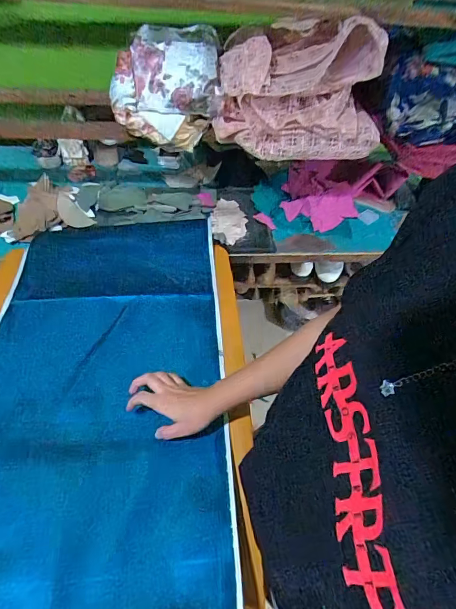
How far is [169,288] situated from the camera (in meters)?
0.73

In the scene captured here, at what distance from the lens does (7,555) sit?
0.45 metres

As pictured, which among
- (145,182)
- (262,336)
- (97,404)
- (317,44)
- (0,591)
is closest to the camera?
(0,591)

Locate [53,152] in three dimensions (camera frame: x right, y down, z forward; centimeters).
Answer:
(-47.7, -41.5, 100.8)

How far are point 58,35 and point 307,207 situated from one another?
720mm

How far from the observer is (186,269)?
2.501ft

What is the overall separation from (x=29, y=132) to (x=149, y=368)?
552mm

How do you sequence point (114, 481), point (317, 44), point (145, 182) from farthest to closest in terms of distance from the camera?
point (145, 182)
point (317, 44)
point (114, 481)

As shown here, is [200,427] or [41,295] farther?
[41,295]

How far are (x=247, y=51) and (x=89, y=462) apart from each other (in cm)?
73.2

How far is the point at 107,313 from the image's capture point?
67.6cm

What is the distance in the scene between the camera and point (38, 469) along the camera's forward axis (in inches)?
20.82

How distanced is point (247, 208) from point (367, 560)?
36.09 inches

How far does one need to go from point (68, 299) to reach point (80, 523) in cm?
38.5

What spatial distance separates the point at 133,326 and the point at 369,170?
2.568ft

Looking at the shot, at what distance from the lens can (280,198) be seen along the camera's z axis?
1.01 metres

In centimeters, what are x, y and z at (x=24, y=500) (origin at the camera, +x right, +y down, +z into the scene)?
(-27.5, 26.4, 49.7)

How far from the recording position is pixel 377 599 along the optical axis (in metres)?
0.18

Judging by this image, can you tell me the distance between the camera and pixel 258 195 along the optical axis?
103.8cm

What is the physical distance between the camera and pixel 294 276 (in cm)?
116.0

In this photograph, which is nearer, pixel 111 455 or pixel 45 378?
pixel 111 455

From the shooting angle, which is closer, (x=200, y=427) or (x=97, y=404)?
(x=200, y=427)

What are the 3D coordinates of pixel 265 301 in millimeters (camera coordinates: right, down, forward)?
(140, -10, 1376)
